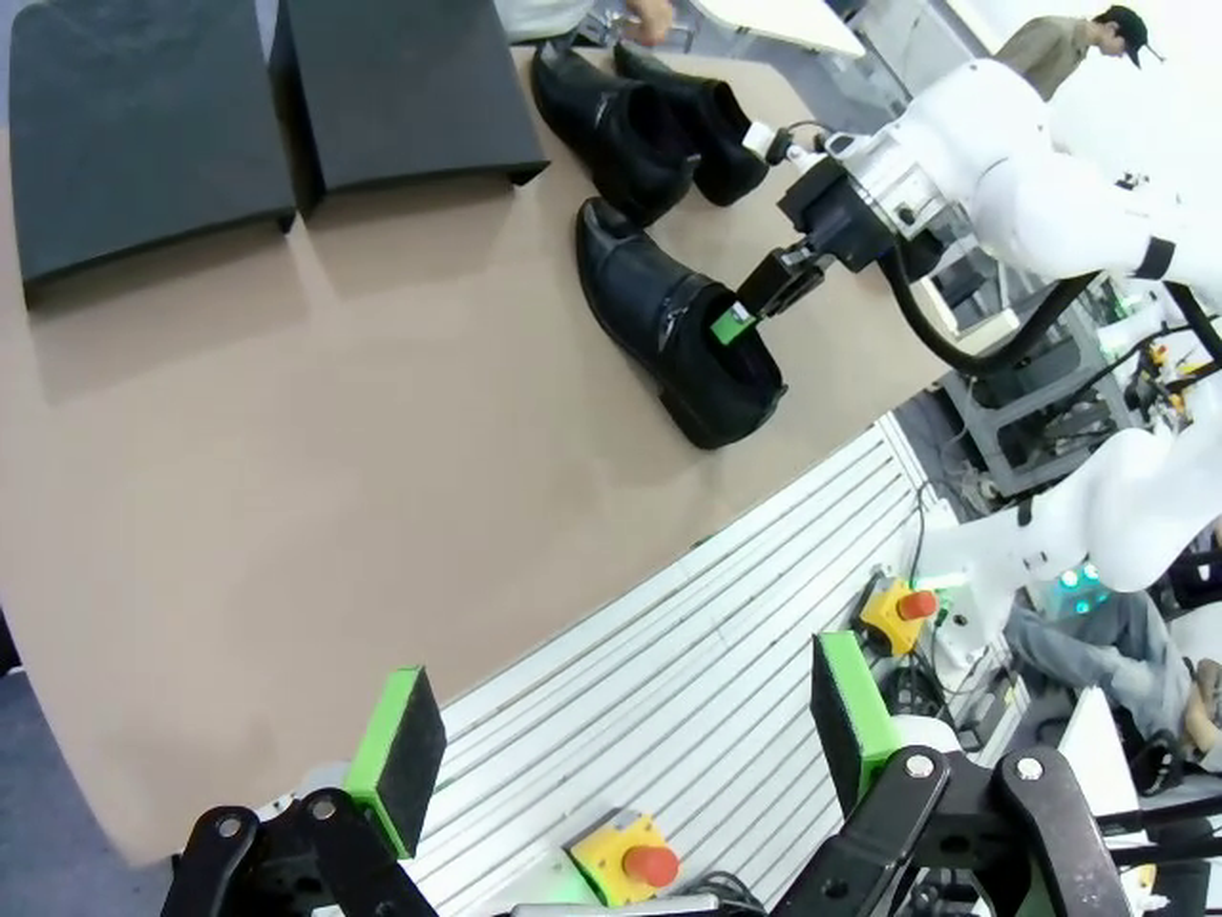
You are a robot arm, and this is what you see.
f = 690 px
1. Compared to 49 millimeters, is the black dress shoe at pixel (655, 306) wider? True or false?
True
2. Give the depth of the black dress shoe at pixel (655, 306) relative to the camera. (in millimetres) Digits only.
596
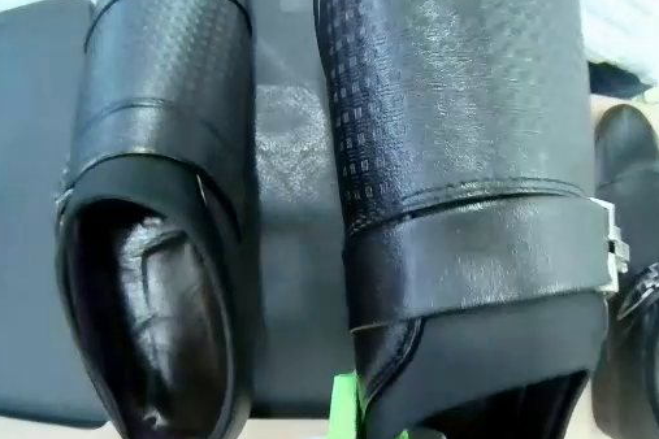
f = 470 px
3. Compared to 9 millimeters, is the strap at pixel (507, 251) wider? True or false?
True
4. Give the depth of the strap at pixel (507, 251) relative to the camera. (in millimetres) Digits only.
86
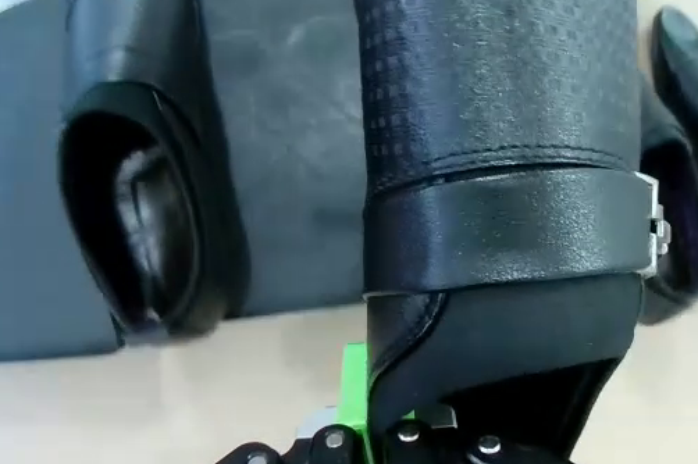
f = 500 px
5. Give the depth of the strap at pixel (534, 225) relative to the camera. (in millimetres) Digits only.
87
